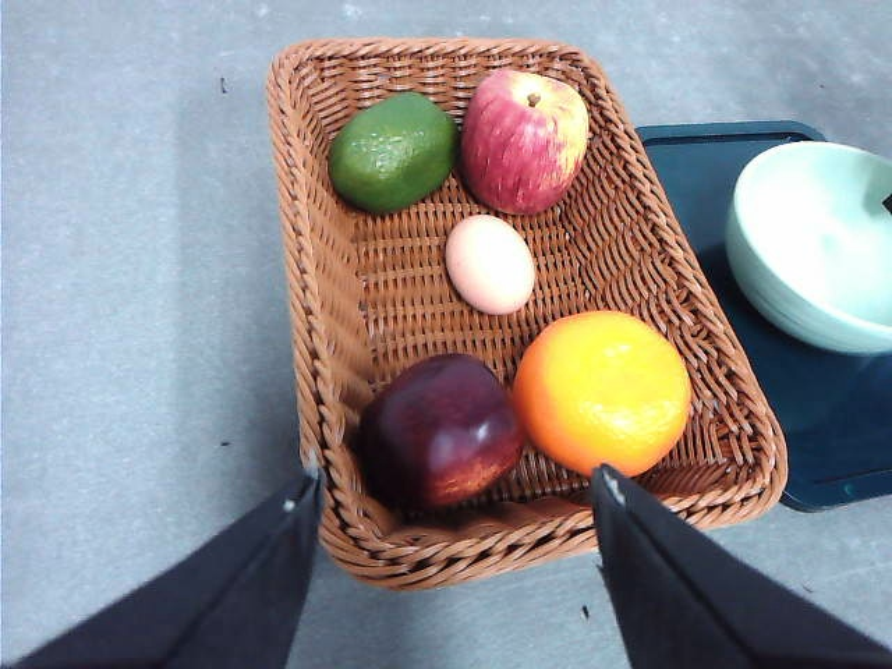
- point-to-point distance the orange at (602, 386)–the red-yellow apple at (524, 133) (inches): 6
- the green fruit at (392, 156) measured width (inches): 3
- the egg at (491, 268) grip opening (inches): 2
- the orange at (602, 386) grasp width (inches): 3
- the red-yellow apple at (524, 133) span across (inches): 3
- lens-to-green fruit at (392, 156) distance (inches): 13
